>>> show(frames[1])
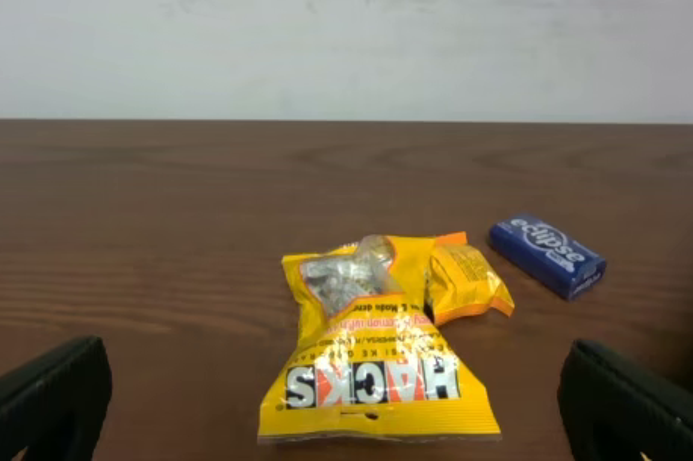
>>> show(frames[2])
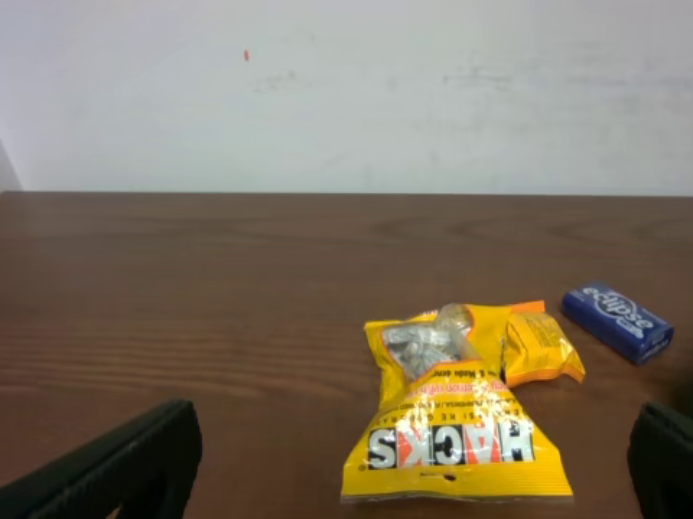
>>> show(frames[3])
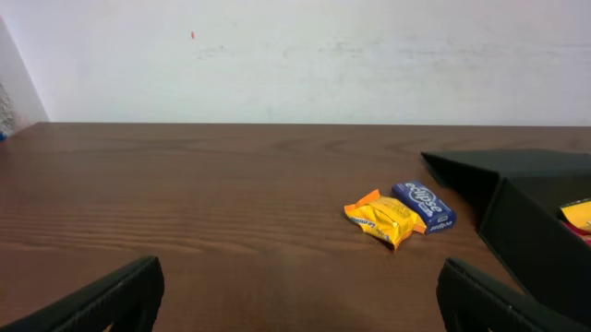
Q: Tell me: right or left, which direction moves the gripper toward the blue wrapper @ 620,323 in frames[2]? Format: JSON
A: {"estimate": "right"}
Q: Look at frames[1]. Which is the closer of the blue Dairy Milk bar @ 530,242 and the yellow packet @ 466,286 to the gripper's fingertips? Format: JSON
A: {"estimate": "yellow packet"}
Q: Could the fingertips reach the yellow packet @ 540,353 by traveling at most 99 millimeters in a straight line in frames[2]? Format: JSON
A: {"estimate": false}
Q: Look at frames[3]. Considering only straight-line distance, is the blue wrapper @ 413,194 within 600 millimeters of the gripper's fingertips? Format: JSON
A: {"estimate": true}
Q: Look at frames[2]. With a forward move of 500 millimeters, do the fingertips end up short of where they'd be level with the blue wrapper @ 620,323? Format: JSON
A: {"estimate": false}
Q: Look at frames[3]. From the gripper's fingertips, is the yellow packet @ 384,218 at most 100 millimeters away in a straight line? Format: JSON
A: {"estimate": false}
